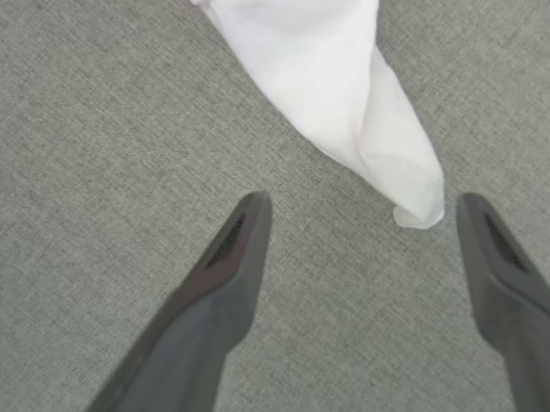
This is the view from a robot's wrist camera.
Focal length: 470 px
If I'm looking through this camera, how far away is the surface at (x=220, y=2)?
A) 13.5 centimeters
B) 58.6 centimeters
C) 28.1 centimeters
A)
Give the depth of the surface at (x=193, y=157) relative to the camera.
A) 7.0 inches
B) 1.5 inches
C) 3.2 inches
A)
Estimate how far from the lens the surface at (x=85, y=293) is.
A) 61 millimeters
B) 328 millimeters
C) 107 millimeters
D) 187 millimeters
D)
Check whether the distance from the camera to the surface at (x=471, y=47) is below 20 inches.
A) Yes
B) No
A)
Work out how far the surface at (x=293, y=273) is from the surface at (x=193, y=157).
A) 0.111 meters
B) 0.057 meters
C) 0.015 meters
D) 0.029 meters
B)
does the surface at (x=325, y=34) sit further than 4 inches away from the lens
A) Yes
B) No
A)
